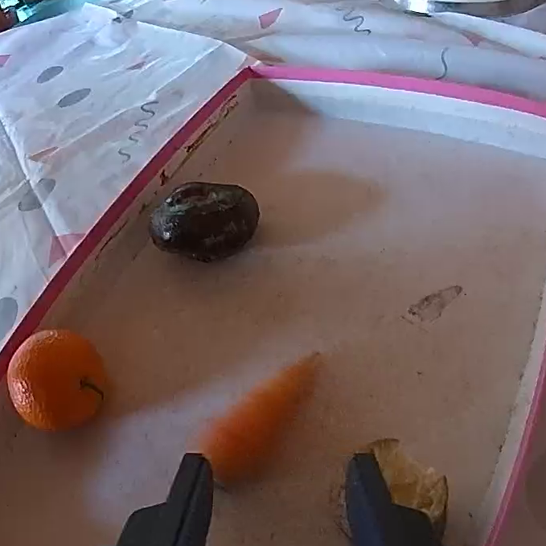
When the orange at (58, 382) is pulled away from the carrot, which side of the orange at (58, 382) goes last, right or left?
Right.

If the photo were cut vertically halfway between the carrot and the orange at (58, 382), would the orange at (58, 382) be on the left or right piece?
Left.

